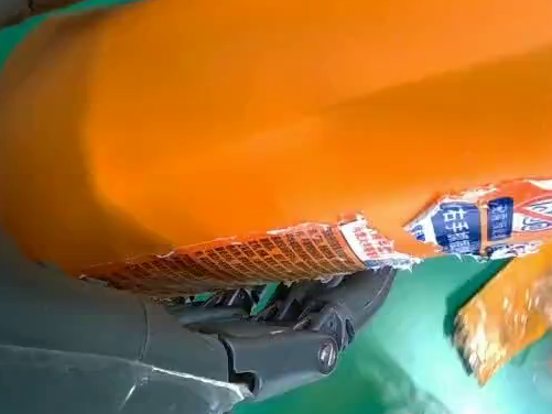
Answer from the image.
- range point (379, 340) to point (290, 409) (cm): 8.2
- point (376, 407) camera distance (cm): 39.2
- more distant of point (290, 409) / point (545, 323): point (545, 323)
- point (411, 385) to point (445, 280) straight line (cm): 10.8
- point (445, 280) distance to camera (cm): 36.3
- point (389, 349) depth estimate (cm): 36.4
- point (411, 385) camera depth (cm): 40.5
